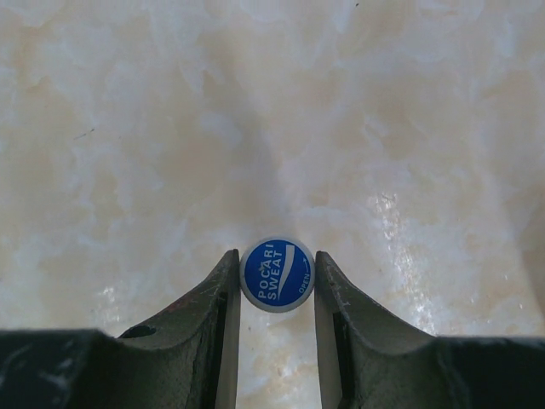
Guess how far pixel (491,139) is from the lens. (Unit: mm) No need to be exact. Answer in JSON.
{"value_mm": 183}

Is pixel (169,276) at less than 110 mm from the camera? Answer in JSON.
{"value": false}

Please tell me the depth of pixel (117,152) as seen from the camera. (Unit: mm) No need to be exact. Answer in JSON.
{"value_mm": 200}

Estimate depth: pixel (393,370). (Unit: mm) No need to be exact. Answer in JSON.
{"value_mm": 44}

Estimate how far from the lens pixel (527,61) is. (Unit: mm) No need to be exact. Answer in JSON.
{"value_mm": 180}

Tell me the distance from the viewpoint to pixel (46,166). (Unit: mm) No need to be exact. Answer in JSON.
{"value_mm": 203}

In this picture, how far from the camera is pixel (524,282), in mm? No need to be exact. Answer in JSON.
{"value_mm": 184}

